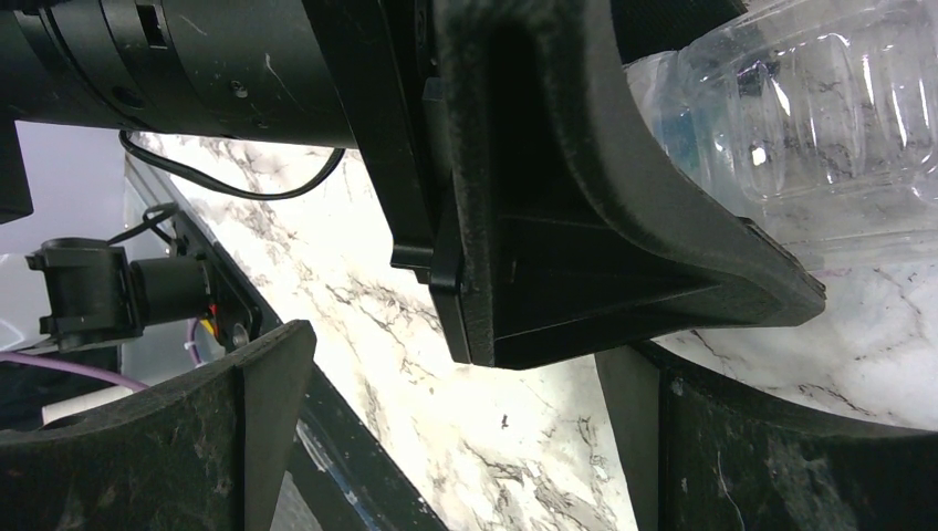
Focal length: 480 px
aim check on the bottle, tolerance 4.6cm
no
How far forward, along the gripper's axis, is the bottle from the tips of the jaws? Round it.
The bottle is 2cm ahead.
